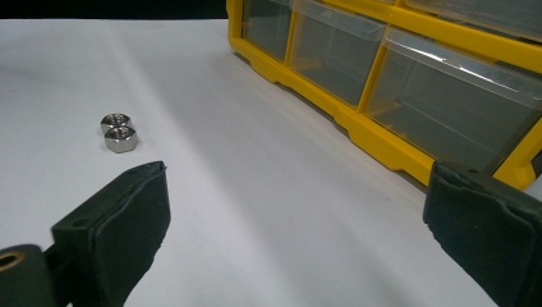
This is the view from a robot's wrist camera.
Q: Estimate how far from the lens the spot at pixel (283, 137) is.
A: about 27.0 cm
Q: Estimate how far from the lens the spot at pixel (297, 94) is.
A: about 34.8 cm
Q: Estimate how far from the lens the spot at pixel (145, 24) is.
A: about 50.0 cm
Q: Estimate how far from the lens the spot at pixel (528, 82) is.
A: about 16.0 cm
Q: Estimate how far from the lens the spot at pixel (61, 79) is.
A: about 30.6 cm
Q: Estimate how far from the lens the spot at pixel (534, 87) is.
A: about 15.8 cm
